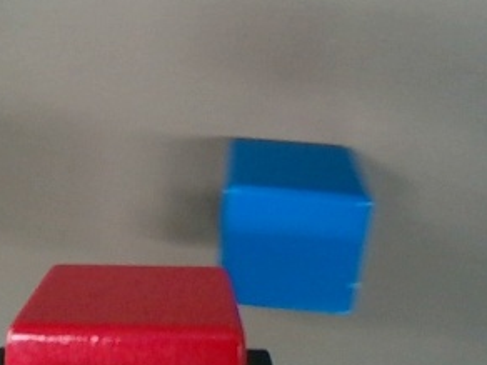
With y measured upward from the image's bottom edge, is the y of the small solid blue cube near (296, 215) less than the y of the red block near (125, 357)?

No

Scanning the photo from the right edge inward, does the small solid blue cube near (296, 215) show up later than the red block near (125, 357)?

No

